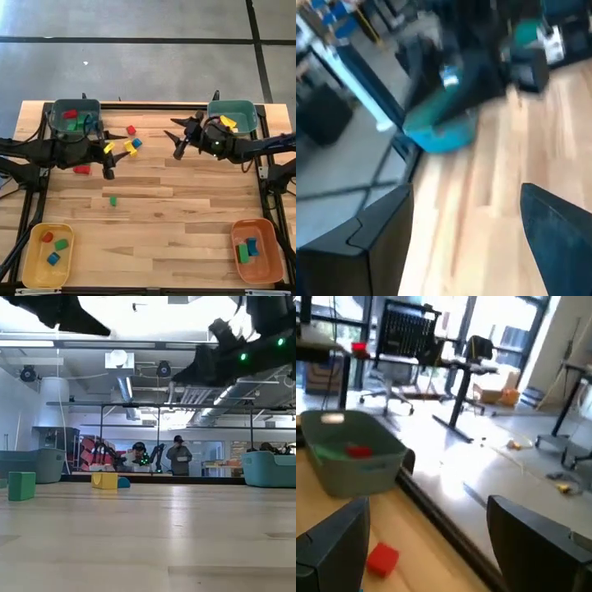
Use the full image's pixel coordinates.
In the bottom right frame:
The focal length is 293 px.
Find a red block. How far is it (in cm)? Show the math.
Location: (384, 558)
Opposite edges: (375, 575), (389, 546)
Size in the image = √((389 - 375)² + (575 - 546)²) = 32 px
Physical size ≈ 3.7 cm
Depth = focal length · physical size / size in the image = 293 · 3.7 / 32 = 33.9 cm
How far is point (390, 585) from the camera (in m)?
0.338
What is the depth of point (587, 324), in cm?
373.0
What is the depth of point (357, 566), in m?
0.089
